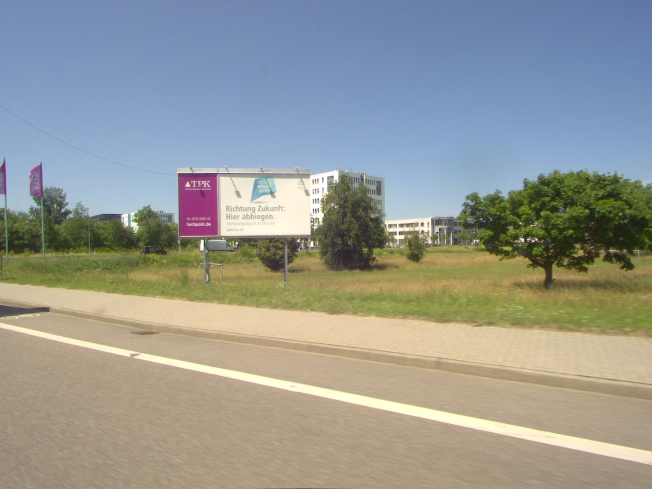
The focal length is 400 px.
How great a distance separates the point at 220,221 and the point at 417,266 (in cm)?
4261

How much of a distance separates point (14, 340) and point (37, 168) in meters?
52.6

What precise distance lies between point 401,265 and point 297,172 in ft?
132

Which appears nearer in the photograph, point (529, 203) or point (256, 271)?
point (529, 203)

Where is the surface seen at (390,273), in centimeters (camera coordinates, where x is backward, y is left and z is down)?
(-5276, -836, 363)

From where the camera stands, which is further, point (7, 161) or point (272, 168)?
point (7, 161)

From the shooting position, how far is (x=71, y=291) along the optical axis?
43.8ft

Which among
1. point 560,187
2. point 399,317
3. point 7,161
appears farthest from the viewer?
point 7,161

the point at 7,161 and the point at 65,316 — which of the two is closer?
the point at 65,316

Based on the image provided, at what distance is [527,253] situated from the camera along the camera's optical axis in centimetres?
2310

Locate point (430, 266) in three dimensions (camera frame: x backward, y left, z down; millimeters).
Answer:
(-64272, -16407, 3343)

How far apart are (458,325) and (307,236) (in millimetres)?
18029

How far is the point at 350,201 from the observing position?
184 feet

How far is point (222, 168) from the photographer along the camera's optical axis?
2393cm

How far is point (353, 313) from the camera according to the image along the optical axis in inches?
342

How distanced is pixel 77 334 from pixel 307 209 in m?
18.2

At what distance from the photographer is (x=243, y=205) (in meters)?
24.3

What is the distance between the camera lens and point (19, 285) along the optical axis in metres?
15.2

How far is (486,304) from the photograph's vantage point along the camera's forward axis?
9.06 meters

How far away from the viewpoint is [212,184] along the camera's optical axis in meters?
23.9

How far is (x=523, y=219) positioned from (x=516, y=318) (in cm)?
1695

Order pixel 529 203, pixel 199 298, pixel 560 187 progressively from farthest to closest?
pixel 529 203 > pixel 560 187 > pixel 199 298

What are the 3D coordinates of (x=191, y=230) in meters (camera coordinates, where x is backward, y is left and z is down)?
(-23.71, 8.15, -0.82)
